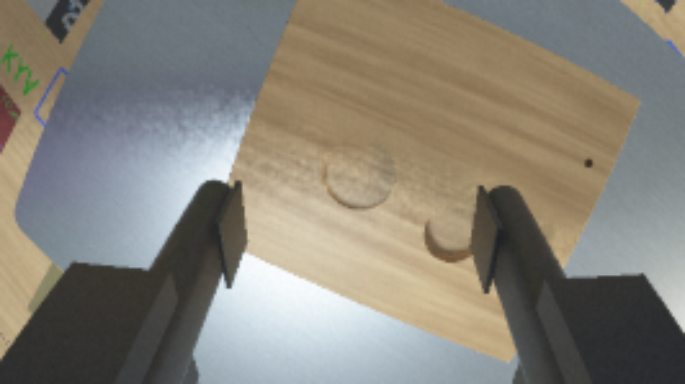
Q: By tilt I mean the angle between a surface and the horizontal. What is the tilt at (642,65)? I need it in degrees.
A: 0°
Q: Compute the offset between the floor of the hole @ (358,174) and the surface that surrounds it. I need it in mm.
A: 4 millimetres
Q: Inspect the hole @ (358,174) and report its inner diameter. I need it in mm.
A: 32 millimetres
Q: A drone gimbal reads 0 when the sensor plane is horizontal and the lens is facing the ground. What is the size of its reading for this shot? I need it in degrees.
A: 14°
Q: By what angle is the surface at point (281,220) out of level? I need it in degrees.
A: 0°
